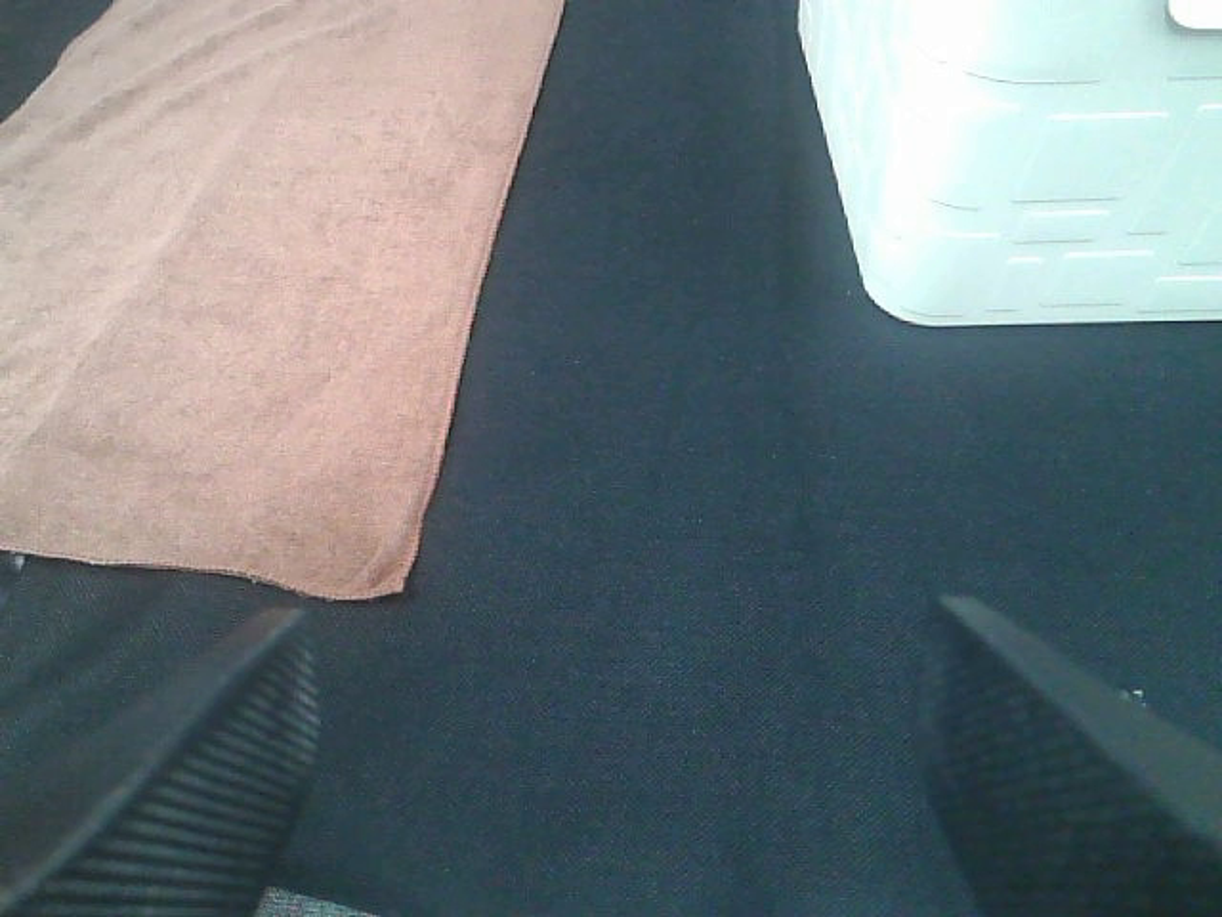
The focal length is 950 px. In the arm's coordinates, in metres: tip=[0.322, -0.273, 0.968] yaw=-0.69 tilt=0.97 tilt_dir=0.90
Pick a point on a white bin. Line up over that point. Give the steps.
White bin: pixel (1011, 170)
Going straight down, the gripper lands: below the image
Offset right in the image ≈ 0.168 m
Offset up in the image ≈ 0.268 m
Image right, in the arm's axes = (cos(yaw), sin(yaw)) = (cos(-0.69), sin(-0.69)) = (0.771, -0.637)
Image up, in the arm's axes = (-sin(yaw), cos(yaw)) = (0.637, 0.771)
Move = offset right × image right + offset up × image up = 0.168 × (0.771, -0.637) + 0.268 × (0.637, 0.771) = (0.300, 0.100) m
New position = tip + move = (0.322, -0.273) + (0.300, 0.100) = (0.622, -0.173) m
Length of the move = √(0.300² + 0.100²) = 0.316 m
Lined up to begin with (within 0.02 m)? 0.316 ≥ 0.02, so no
